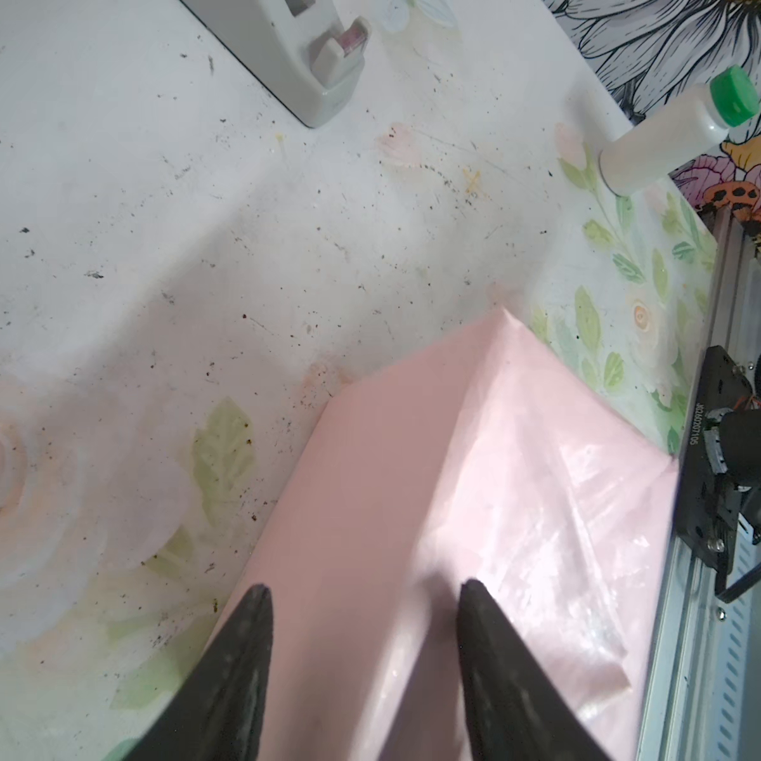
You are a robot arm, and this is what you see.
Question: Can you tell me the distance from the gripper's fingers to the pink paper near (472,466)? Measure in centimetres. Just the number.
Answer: 3.9

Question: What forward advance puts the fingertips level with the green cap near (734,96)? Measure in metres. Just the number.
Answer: 0.310

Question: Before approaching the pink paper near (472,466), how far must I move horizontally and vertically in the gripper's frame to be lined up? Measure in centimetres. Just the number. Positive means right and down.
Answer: (2.6, -2.2)

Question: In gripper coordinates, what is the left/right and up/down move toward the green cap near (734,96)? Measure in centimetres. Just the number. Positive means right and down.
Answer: (28.4, -11.3)

